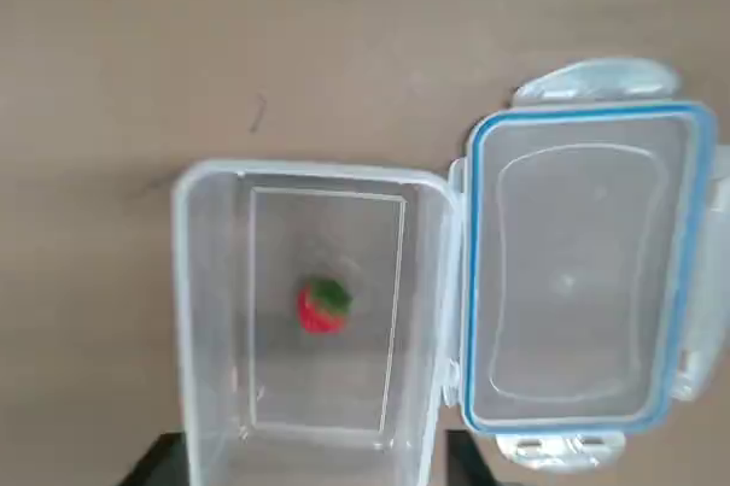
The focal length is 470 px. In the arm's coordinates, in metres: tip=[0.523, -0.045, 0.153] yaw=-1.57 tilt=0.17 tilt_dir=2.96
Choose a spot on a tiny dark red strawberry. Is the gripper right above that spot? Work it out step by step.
Tiny dark red strawberry: pixel (321, 304)
Spot straight below the gripper: (338, 303)
Gap right in the image ~ -0.010 m
Gap up in the image ~ 0.000 m
Image right, in the arm's axes = (cos(yaw), sin(yaw)) = (cos(-1.57), sin(-1.57)) = (0.001, -1.000)
Image up, in the arm's axes = (-sin(yaw), cos(yaw)) = (1.000, 0.001)
Move = gap right * image right + gap up * image up = -0.010 * (0.001, -1.000) + 0.000 * (1.000, 0.001) = (0.000, 0.010) m
New position = tip + move = (0.523, -0.045) + (0.000, 0.010) = (0.523, -0.035) m
Length of the move = sqrt(0.000**2 + 0.010**2) = 0.010 m
Lined up (within 0.02 m)? 0.010 < 0.02, so yes
